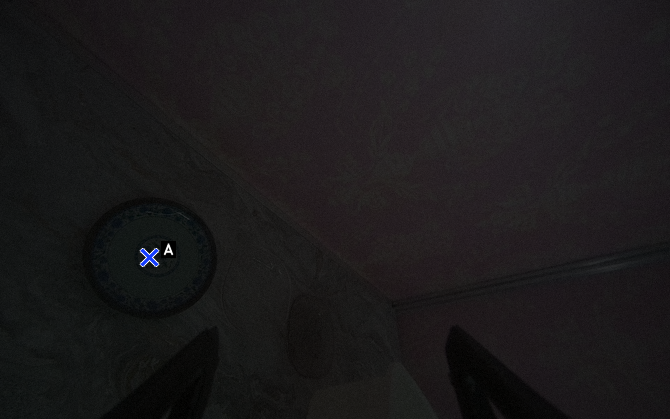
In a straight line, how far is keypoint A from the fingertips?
It measures 12.8 in.
